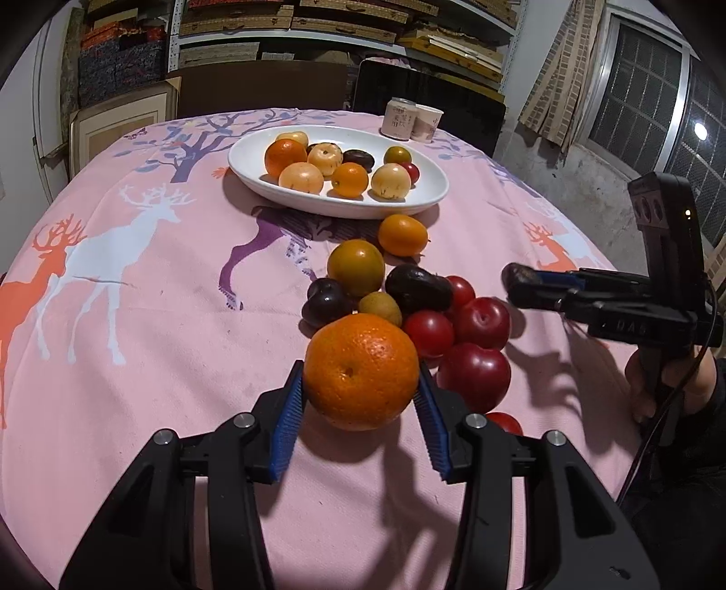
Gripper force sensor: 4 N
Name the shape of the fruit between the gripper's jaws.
Round, slightly flattened
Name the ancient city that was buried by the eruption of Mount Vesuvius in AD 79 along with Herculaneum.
Pompeii was buried along with Herculaneum.
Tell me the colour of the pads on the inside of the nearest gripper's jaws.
The pads are blue.
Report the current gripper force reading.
The gripper force reading is 4 N.
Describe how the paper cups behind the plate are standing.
Upright
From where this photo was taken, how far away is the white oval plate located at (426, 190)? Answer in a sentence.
That's 30.9 cm.
